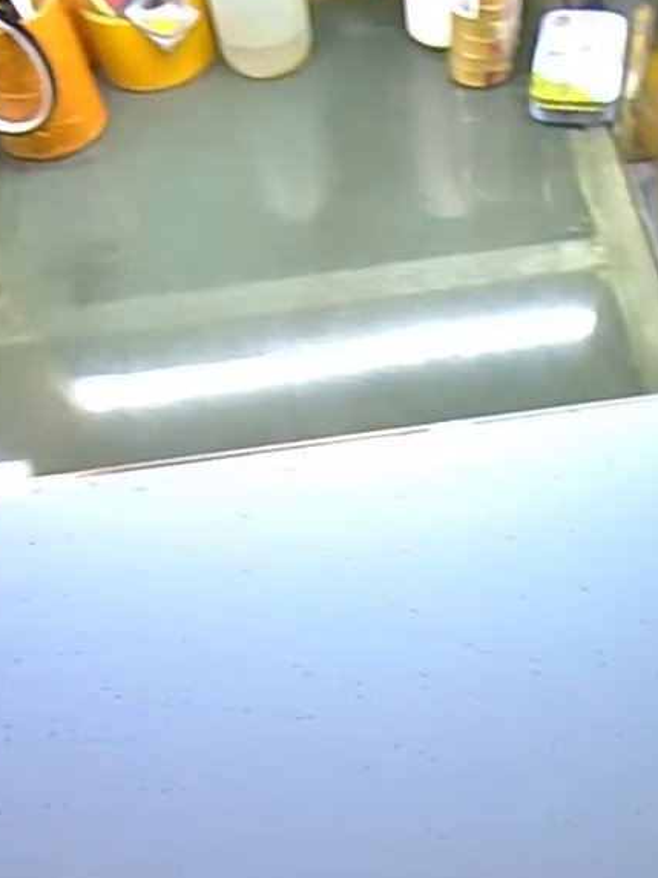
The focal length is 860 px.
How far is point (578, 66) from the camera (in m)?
0.635
